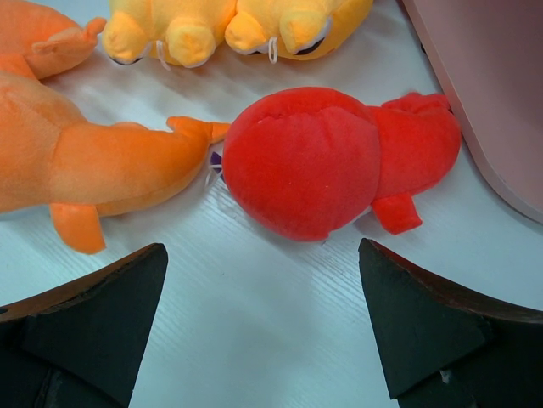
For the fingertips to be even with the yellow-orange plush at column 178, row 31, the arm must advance 17.4 centimeters.
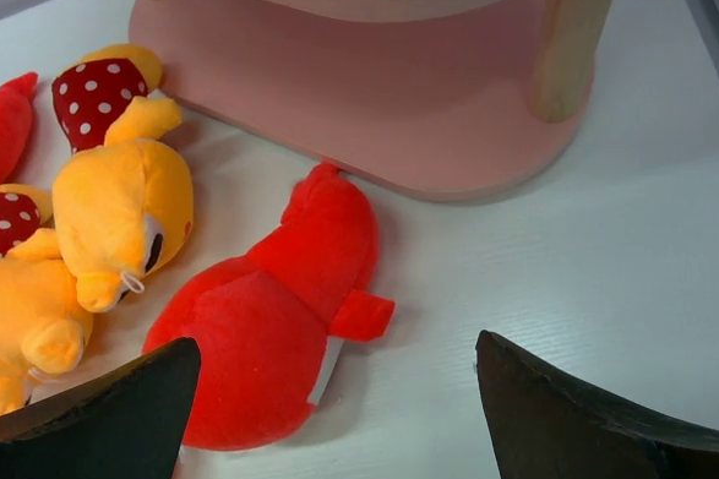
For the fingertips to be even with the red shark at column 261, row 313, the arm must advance 7.7 centimeters.
